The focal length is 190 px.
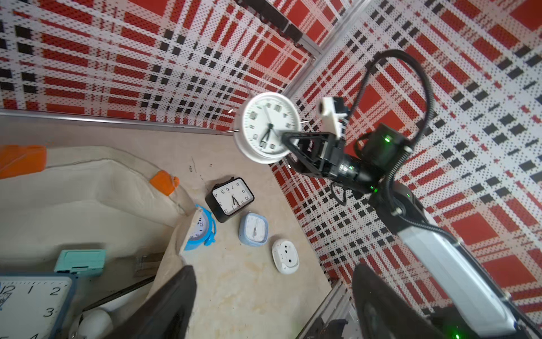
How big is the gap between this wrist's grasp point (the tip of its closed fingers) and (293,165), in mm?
287

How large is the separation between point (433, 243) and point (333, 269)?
0.580 m

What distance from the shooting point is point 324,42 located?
72.2 centimetres

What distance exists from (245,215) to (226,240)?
90 mm

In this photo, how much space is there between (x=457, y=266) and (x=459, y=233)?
0.360 metres

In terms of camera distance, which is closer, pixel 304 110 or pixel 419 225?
pixel 419 225

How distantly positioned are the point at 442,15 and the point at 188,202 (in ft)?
2.590

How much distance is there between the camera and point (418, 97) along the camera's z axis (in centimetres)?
57.6

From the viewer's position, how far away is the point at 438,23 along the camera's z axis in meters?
0.535

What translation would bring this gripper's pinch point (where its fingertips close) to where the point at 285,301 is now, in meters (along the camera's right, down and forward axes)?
(0.034, 0.332, 0.484)

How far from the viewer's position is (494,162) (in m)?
0.488

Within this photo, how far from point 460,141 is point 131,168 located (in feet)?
2.548

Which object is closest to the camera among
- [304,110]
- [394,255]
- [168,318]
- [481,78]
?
[168,318]

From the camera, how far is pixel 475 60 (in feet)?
1.625

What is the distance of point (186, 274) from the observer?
0.283 ft

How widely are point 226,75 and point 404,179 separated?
2.212ft

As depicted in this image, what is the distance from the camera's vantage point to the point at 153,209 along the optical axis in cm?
33.0

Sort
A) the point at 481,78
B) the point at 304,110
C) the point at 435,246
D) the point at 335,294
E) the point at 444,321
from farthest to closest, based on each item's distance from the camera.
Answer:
1. the point at 304,110
2. the point at 335,294
3. the point at 481,78
4. the point at 444,321
5. the point at 435,246

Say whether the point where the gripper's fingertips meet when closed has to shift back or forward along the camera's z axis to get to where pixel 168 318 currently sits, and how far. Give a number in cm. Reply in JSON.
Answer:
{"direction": "back", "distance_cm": 2.2}

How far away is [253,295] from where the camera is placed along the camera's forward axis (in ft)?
1.736

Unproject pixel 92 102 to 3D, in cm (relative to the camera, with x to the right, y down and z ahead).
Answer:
(-50.0, -16.7, 52.4)

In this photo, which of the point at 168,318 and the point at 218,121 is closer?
the point at 168,318

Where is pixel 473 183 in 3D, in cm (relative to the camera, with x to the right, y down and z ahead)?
(53.9, 4.1, 51.3)

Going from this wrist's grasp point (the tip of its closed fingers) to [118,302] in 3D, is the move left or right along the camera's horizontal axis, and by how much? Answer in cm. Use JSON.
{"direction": "left", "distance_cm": 23.1}

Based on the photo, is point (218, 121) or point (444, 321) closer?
point (444, 321)

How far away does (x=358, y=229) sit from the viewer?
72.1 cm

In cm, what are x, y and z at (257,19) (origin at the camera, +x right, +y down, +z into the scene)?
(-4.6, -39.5, 54.4)
